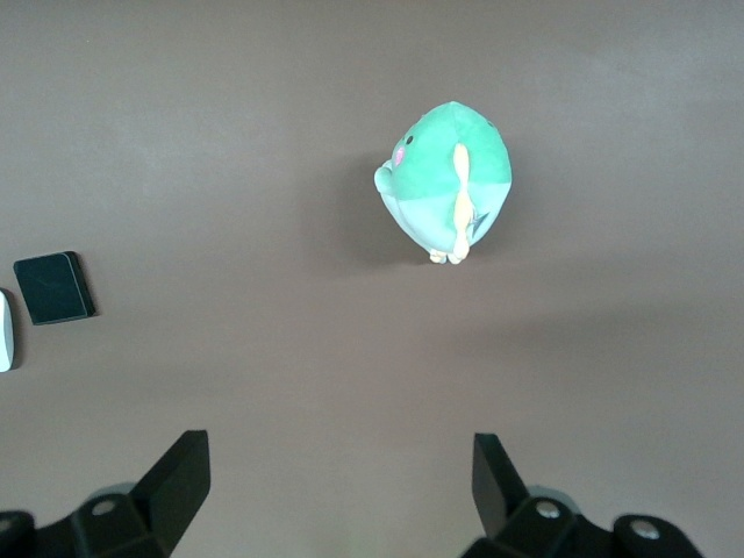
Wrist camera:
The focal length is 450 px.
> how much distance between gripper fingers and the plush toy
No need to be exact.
252 mm
